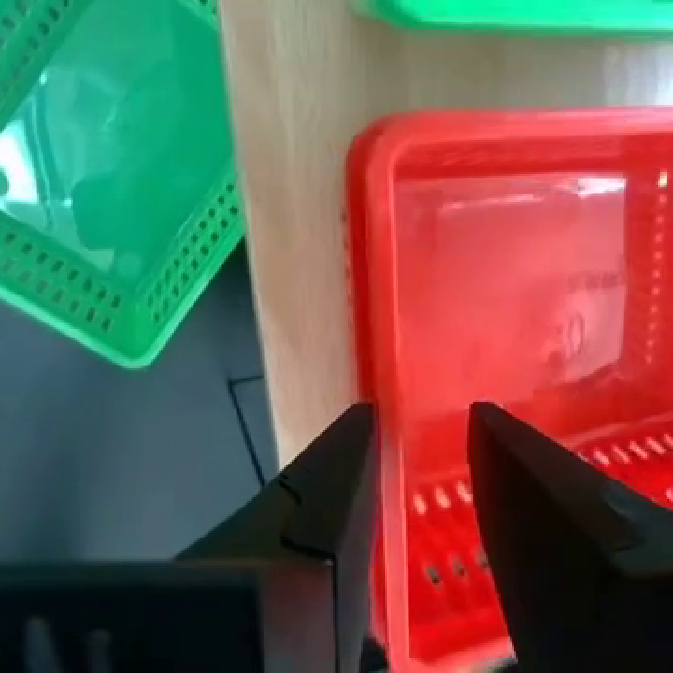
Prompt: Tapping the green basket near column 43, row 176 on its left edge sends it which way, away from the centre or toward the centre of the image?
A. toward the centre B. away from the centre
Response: A

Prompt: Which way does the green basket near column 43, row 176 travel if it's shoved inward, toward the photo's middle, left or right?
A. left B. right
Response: B

